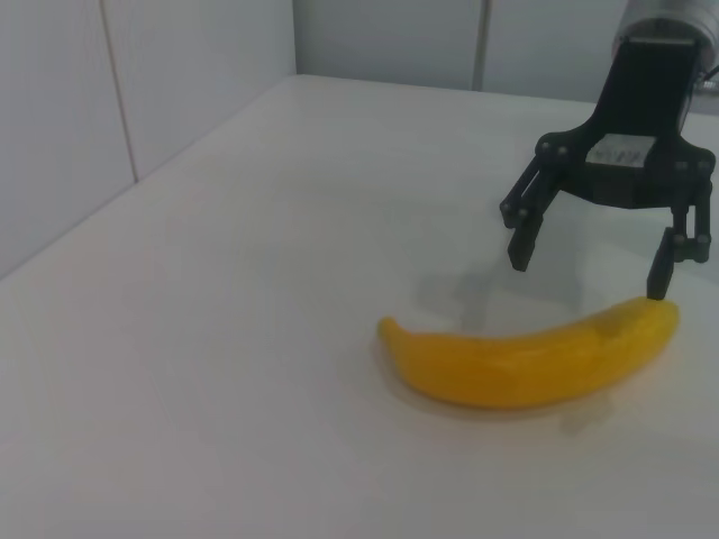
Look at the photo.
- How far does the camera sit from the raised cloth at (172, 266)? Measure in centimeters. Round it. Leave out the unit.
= Not in frame.
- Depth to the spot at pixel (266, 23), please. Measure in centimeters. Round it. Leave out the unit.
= 77
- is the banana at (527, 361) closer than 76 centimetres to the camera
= Yes.
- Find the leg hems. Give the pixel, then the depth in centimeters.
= Not in view.
